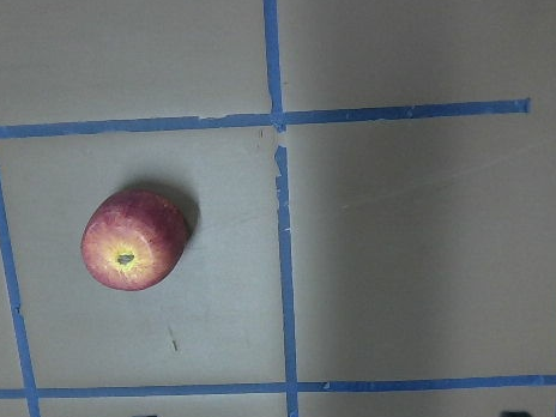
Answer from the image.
the maroon apple at (x=137, y=233) aperture needed (inches) = 2.8
the maroon apple at (x=137, y=233) distance to camera (inches) = 15.8
